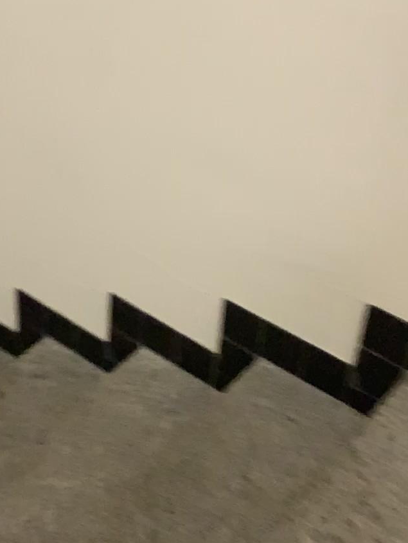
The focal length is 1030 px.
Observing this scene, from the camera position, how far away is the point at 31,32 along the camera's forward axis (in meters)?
2.01

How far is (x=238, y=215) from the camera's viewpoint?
75.8 inches

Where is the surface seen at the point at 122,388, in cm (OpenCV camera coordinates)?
(-18, 26, 223)

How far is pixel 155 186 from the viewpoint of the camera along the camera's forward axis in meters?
2.02

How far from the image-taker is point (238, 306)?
2043 millimetres

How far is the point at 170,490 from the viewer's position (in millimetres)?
1819

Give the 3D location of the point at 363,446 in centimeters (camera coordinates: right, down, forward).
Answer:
(26, 29, 172)

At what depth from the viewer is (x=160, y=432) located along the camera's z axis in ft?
6.71

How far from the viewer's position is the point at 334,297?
6.17ft

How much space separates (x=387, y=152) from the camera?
5.45 ft

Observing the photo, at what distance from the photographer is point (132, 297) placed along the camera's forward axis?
2.22 meters
